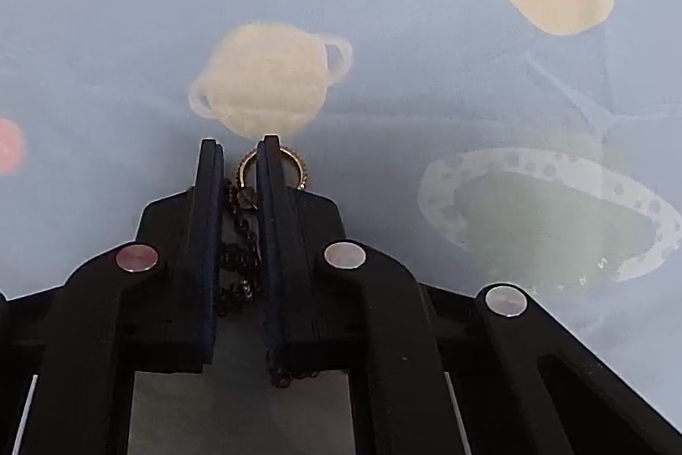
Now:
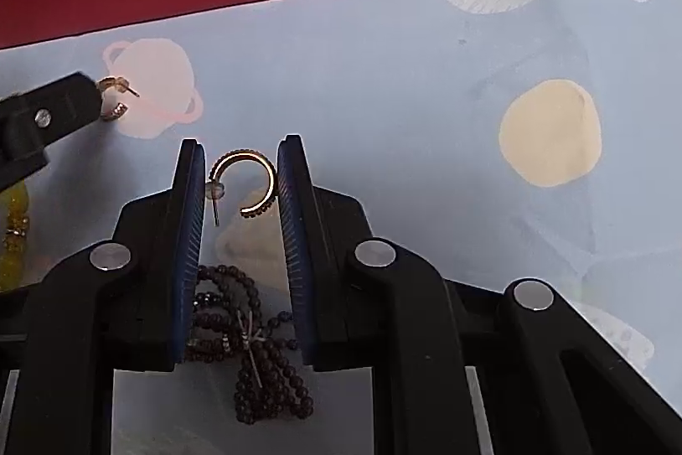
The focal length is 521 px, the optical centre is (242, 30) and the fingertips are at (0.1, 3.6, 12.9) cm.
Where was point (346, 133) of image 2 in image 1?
out of view
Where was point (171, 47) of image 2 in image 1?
out of view
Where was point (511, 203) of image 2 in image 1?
[520, 47]
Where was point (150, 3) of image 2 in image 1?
out of view
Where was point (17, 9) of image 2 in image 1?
out of view
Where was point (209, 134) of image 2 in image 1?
out of view
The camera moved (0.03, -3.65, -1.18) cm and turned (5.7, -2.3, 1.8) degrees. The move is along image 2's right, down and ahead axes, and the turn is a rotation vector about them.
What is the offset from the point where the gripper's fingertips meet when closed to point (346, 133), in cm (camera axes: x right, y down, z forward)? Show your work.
Same point in image 1: out of view, so can't triangulate
Depth by eye ≈ 16.3 cm
Right of the camera ≈ 3.4 cm
Down from the camera ≈ 3.3 cm
Offset = (right, down, depth) − fingertips = (3.4, 3.3, 16.3) − (0.1, 3.6, 12.9) = (3.3, -0.3, 3.4) cm
Is that point where the fingertips would close? no
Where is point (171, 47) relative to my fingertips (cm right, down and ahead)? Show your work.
Same point in image 1: out of view, so can't triangulate
Depth by eye ≈ 20.4 cm
Right of the camera = (x − centre x) × depth / focal length = (171 − 242) × 20.4 / 521 = -2.8 cm
Down from the camera = (y − centre y) × depth / focal length = (47 − 30) × 20.4 / 521 = 0.7 cm
Offset = (right, down, depth) − fingertips = (-2.8, 0.7, 20.4) − (0.1, 3.6, 12.9) = (-2.9, -2.9, 7.5) cm
Is that point where the fingertips would close? no
